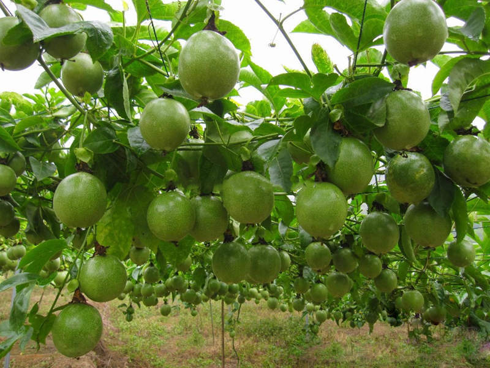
I'm wondering how far the dark green leaf at (362, 92) is from the green leaf at (89, 27). Give it in centimetres. Roughly is fine. Digits only.
29
Is the green passion fruit at (208, 65) more than 29 centimeters from where the picture was taken? Yes or no?
yes
Need depth of the green leaf at (89, 27) from the camera. Give it in centimetres. Roughly is fine. Digits only.
52
How far is the dark green leaf at (362, 92) from me, looking through this camera? Give it in centimetres. Roughly is fine. Digits only.
54
depth from camera for pixel (349, 134)
Give it in centimetres. Roughly is fine. Digits only.
56
